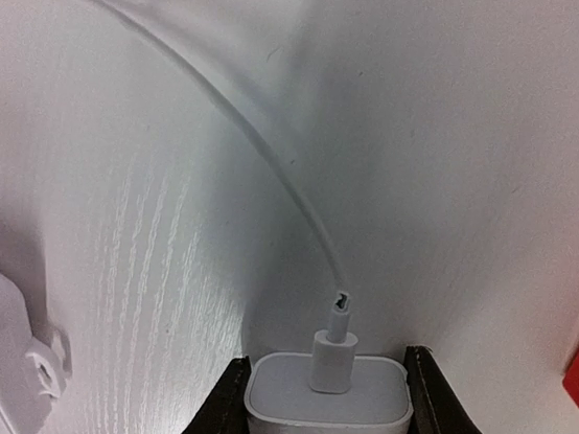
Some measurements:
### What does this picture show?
Black gripper fingers are around a pale, rounded object with a thin white cable attached whose covering looks damaged near the connector, with another white object at the left and something red at the right edge.

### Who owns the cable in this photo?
The photo can't show who owns the cable.

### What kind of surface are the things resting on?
They are on a pale, whitish surface with a faint streaky grain.

